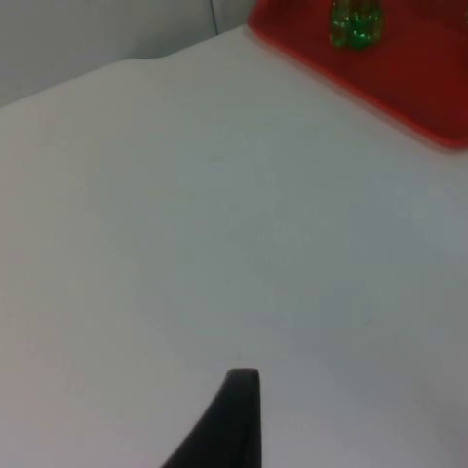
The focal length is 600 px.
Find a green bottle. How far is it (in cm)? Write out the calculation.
Location: (355, 19)
Edges: (330, 24), (382, 24)
Apparent size = 382 - 330 = 52 px
Actual size ~ 6.0 cm
Distance = focal length * actual size / apparent size = 600 * 6.0 / 52 = 69.2 cm
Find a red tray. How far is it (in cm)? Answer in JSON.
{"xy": [461, 88], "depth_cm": 62.6}
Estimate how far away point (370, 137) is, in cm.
59.5
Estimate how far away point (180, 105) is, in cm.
66.3
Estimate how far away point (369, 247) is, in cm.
50.5
